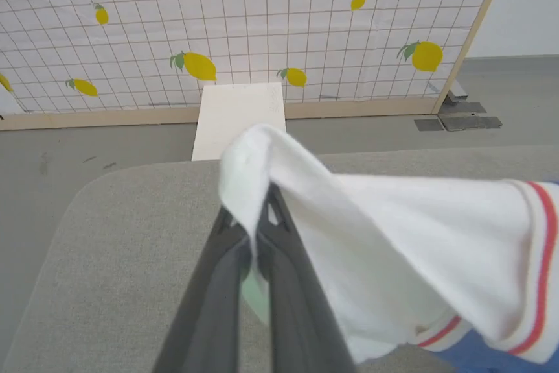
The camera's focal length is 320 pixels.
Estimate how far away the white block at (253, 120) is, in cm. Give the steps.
Physical size: about 20.3 cm
Opposite edges: (198, 123), (284, 119)
Size in pixels = sqrt((284 - 198)^2 + (123 - 119)^2) = 86 px
Depth = focal length * physical size / size in pixels = 320 * 20.3 / 86 = 75.5 cm
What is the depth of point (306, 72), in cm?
80.4
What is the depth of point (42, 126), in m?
0.970
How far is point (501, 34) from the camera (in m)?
0.873
